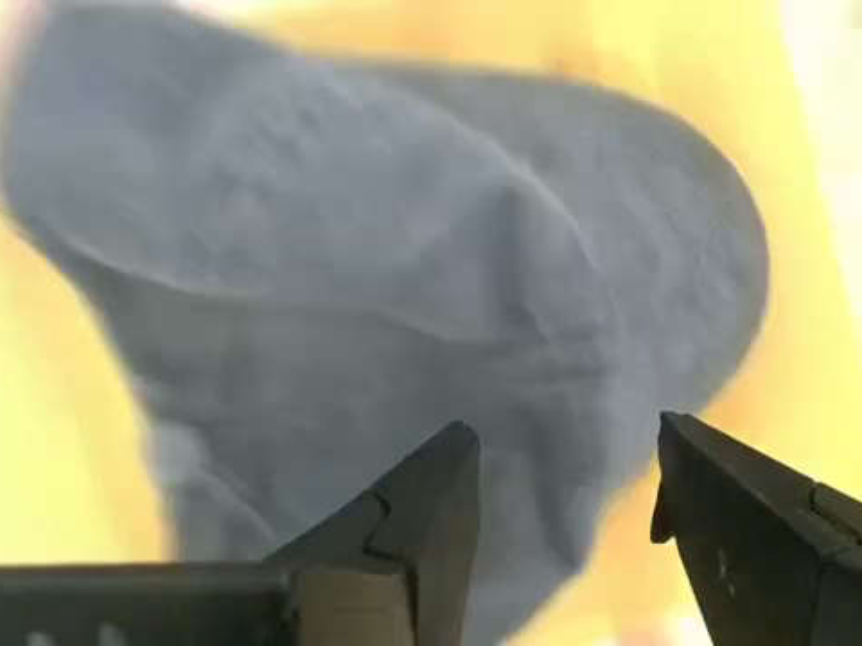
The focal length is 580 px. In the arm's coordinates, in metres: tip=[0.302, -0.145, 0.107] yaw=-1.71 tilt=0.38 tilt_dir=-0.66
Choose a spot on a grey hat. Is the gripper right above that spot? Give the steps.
Grey hat: pixel (417, 307)
Where the gripper would land: (490, 379)
Gap right in the picture ≈ -0.025 m
Gap up in the picture ≈ 0.024 m
Picture right, in the arm's axes = (cos(yaw), sin(yaw)) = (cos(-1.71), sin(-1.71)) = (-0.139, -0.990)
Picture up, in the arm's axes = (-sin(yaw), cos(yaw)) = (0.990, -0.139)
Move = gap right * picture right + gap up * picture up = -0.025 * (-0.139, -0.990) + 0.024 * (0.990, -0.139) = (0.027, 0.021) m
New position = tip + move = (0.302, -0.145) + (0.027, 0.021) = (0.329, -0.124) m
Length of the move = sqrt(0.027^2 + 0.021^2) = 0.034 m
Lined up (within 0.02 m)? 0.034 >= 0.02, so no
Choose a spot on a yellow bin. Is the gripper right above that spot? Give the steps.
Yellow bin: pixel (40, 413)
Where the gripper would land: (490, 379)
Gap right in the picture ≈ -0.153 m
Gap up in the picture ≈ -0.012 m
Picture right, in the arm's axes = (cos(yaw), sin(yaw)) = (cos(-1.71), sin(-1.71)) = (-0.139, -0.990)
Picture up, in the arm's axes = (-sin(yaw), cos(yaw)) = (0.990, -0.139)
Move = gap right * picture right + gap up * picture up = -0.153 * (-0.139, -0.990) + (-0.012) * (0.990, -0.139) = (0.009, 0.153) m
New position = tip + move = (0.302, -0.145) + (0.009, 0.153) = (0.311, 0.008) m
Length of the move = sqrt(0.009^2 + 0.153^2) = 0.153 m
Lined up (within 0.02 m)? 0.153 >= 0.02, so no
